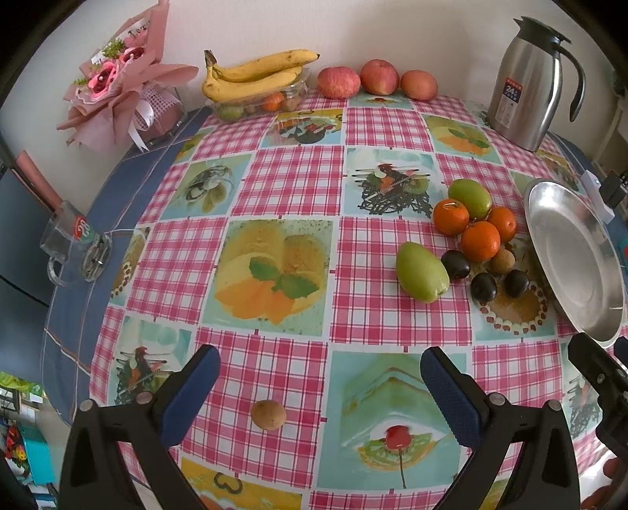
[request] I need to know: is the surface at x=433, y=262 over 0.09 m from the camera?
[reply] yep
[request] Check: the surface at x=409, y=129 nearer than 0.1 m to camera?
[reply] nope
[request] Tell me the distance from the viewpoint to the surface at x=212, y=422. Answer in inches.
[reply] 6.5 in from the camera.
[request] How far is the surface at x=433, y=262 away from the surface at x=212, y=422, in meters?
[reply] I get 0.225 m.
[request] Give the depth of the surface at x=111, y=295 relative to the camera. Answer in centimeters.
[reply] That's 23.6 cm.
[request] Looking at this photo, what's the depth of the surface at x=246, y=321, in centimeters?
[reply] Roughly 20.4 cm from the viewpoint.
